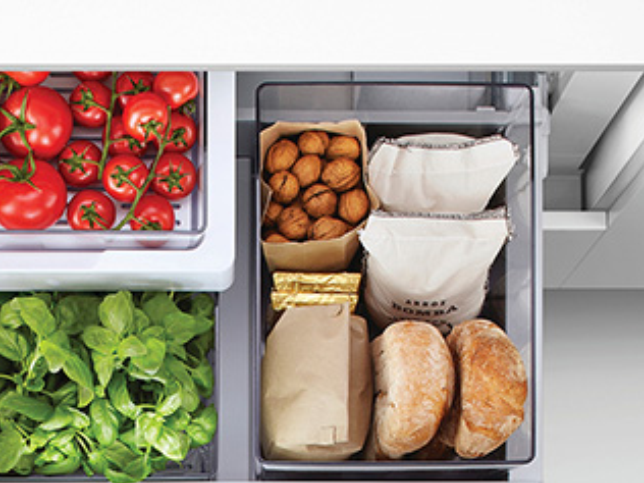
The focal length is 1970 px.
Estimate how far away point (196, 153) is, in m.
1.869
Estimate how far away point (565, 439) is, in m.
2.361
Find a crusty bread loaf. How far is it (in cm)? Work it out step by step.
Location: (484, 390)
Endpoints: (481, 455), (488, 320)
Size in pixels = √((488 - 481)² + (455 - 320)²) = 135 px
Real size ≈ 12.5 cm
Depth = focal length · real size / size in pixels = 1970 · 12.5 / 135 = 182.4 cm
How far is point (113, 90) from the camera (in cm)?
185.8
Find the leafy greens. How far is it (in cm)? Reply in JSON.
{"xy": [88, 382], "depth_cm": 187.2}
